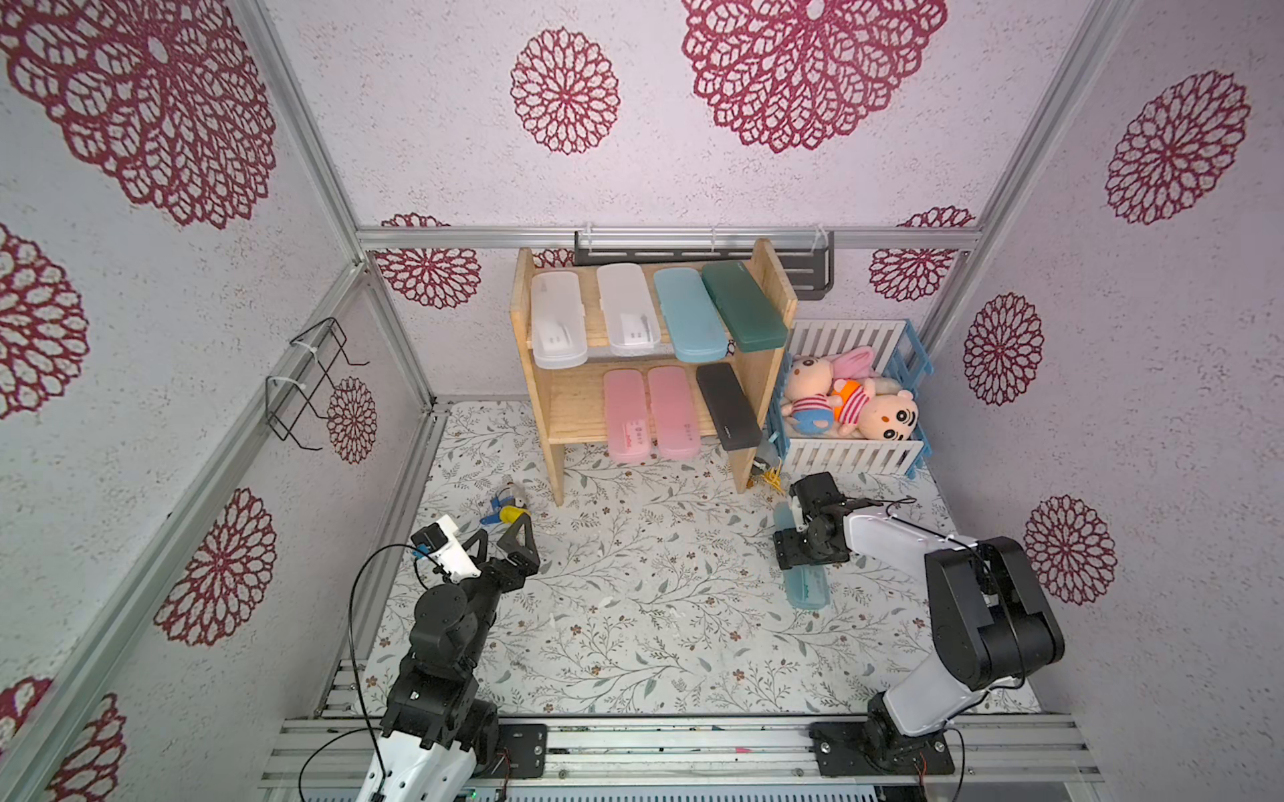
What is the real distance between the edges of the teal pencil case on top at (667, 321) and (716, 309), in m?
0.080
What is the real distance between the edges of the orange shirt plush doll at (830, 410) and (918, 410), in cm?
16.7
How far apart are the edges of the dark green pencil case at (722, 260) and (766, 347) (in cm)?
19.6
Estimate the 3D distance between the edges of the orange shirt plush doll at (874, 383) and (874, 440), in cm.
12.6
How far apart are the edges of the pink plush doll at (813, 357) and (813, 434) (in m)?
0.169
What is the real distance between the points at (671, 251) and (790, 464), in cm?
50.5
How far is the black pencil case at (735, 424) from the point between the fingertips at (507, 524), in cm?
42.6
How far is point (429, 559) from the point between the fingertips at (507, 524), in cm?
14.5
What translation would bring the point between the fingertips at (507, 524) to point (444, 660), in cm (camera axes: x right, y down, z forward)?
-1.7, 11.8, -20.0
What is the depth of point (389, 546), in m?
0.555
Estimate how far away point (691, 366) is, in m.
0.986
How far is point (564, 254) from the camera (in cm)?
100.1
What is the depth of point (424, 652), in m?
0.548
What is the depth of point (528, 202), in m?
0.918
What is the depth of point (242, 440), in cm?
66.9
